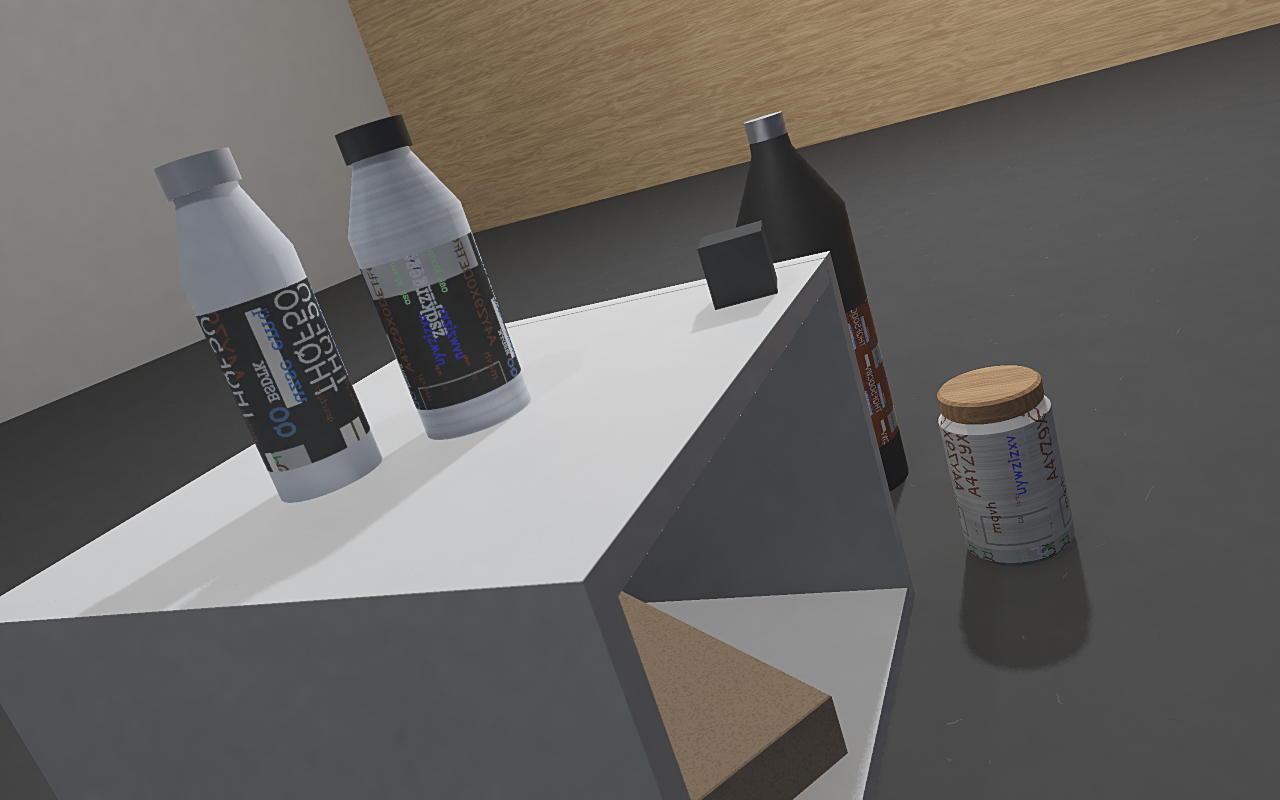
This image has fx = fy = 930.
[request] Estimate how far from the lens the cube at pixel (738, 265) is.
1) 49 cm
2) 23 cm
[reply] 1)
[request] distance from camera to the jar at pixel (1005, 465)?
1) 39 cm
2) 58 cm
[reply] 2)
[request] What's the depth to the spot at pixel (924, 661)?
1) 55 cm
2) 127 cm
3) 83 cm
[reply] 1)
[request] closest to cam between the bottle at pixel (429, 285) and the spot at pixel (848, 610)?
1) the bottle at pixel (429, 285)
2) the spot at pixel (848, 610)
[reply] 1)
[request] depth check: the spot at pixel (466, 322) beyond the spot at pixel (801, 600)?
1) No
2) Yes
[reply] 1)
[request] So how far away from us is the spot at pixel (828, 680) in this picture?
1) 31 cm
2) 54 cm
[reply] 2)
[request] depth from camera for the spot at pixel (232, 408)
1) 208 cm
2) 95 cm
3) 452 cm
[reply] 1)
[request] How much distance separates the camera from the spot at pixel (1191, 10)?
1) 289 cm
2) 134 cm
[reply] 1)
